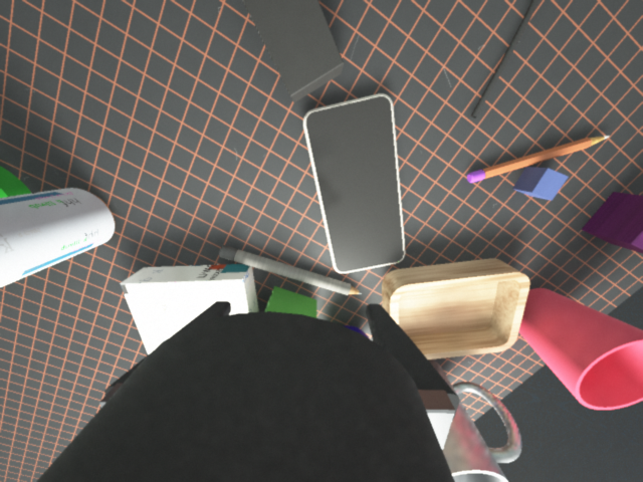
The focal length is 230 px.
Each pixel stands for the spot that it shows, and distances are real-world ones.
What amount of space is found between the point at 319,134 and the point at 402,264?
0.489 feet

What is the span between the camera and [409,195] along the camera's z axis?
0.212 meters

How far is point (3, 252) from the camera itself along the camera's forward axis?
5.33 inches

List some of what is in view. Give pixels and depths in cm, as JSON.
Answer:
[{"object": "block", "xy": [297, 42], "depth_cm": 15.0}, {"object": "tray", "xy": [457, 307], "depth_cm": 25.6}, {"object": "box", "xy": [185, 296], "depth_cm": 20.9}, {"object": "marker", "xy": [286, 270], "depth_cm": 22.5}, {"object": "phone", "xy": [358, 181], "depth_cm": 19.9}, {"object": "pencil", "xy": [532, 159], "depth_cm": 19.6}]

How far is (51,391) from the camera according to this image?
11.49 inches

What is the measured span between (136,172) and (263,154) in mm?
112

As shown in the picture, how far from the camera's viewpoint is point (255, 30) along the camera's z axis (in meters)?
0.167

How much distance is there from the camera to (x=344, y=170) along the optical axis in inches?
7.68

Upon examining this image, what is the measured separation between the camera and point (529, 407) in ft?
4.607

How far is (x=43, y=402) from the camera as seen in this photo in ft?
0.980

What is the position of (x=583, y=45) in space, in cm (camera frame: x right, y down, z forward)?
(19.8, -14.8, 17.4)

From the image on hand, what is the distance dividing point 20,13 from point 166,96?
0.101m

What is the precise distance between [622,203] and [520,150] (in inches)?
4.16

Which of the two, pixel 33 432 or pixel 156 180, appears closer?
pixel 156 180

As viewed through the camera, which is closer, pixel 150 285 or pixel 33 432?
pixel 150 285

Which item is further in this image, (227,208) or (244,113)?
(227,208)

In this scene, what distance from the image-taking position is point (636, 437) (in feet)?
5.057

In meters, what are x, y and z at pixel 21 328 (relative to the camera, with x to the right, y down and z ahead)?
(-0.333, 0.098, 0.256)
